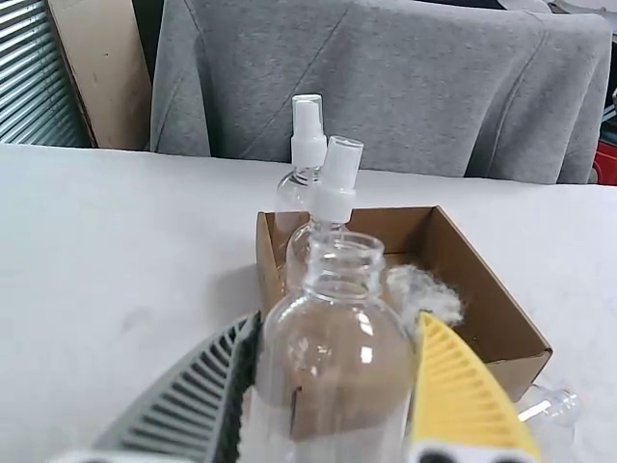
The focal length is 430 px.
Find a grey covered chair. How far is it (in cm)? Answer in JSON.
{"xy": [387, 87], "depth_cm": 44.4}
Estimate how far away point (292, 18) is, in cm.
42.0
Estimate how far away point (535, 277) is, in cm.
39.1
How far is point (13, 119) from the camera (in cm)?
91.6
